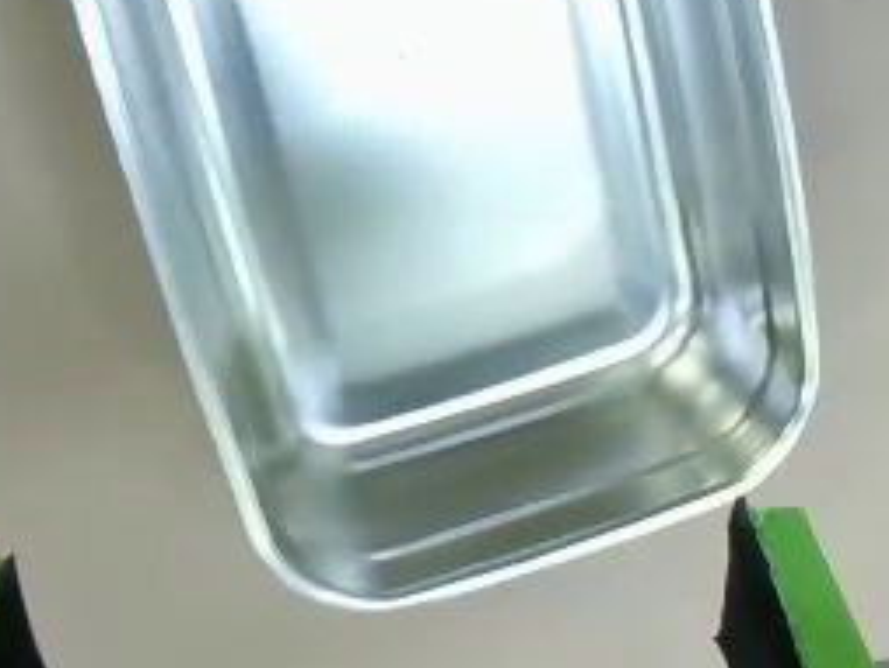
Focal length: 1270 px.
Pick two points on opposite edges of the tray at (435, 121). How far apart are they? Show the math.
True size: about 13.1 cm
Endpoints: (137, 208), (769, 24)
Size in the image = sqrt((769 - 137)^2 + (208 - 24)^2) = 658 px
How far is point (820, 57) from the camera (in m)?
0.305
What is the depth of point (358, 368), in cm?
30.8
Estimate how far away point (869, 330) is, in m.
0.328
